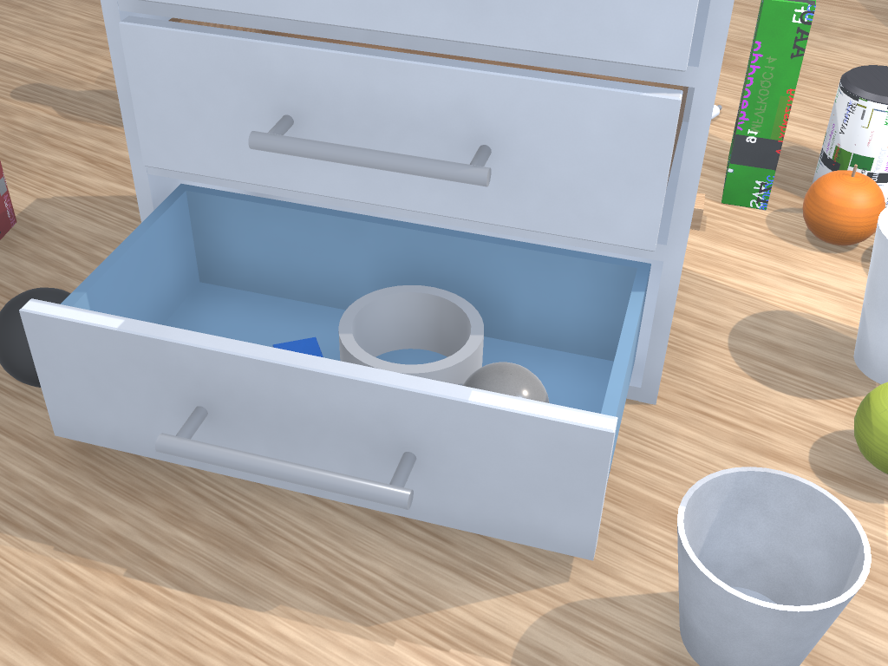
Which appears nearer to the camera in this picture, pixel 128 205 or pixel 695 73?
pixel 695 73

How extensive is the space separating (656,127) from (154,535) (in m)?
0.367

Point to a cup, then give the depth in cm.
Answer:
[766, 561], 55.9 cm

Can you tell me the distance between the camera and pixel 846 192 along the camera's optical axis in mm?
824

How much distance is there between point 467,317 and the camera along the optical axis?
668 millimetres

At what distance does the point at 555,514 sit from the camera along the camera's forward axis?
55.9 cm

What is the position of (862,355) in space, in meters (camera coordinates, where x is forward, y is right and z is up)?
(0.724, 0.293, -0.015)

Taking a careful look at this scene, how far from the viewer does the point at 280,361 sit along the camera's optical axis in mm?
551

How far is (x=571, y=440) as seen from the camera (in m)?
0.524

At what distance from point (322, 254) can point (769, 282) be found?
13.96 inches

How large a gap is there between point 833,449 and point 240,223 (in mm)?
429

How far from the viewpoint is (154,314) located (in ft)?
2.353

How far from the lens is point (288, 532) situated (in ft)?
1.976

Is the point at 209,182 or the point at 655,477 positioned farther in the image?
the point at 209,182

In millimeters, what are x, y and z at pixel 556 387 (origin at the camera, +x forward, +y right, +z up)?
(687, 75, -36)

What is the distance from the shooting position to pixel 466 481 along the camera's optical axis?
1.849ft

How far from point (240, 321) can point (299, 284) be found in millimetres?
50

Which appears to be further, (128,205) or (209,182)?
(128,205)
